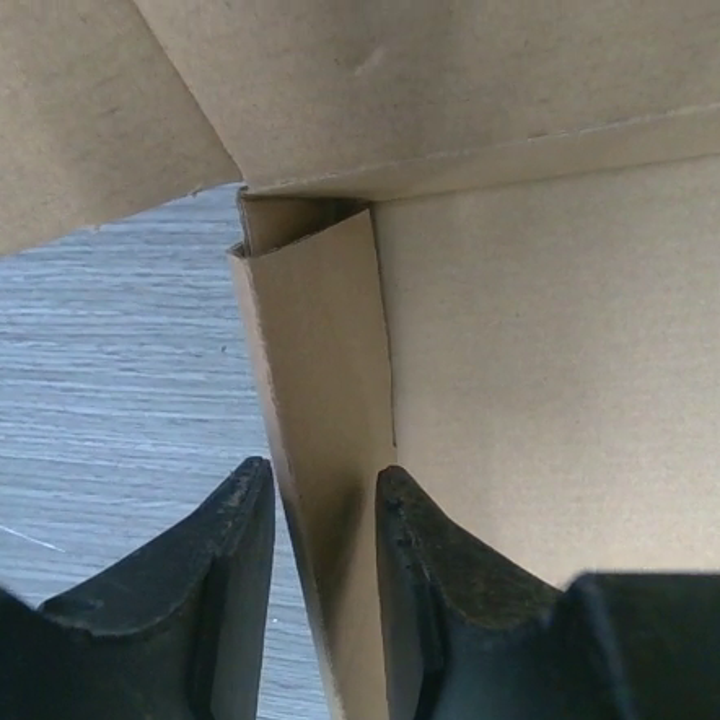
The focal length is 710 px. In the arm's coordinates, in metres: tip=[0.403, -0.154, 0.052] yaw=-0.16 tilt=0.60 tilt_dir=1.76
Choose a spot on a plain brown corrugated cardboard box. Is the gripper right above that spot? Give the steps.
Plain brown corrugated cardboard box: at (655, 313)
Where the gripper would land: (320, 479)
Offset right in the image: about 0.068 m
Offset up in the image: about 0.032 m
Image right, in the arm's axes = (cos(yaw), sin(yaw)) = (cos(-0.16), sin(-0.16)) = (0.987, -0.159)
Image up, in the arm's axes = (-sin(yaw), cos(yaw)) = (0.159, 0.987)
Move = offset right * image right + offset up * image up = 0.068 * (0.987, -0.159) + 0.032 * (0.159, 0.987) = (0.072, 0.021) m
Target = tip + move = (0.403, -0.154) + (0.072, 0.021) = (0.475, -0.133) m
Distance to move = sqrt(0.072^2 + 0.021^2) = 0.075 m
Lined up (within 0.02 m)? 0.075 >= 0.02, so no
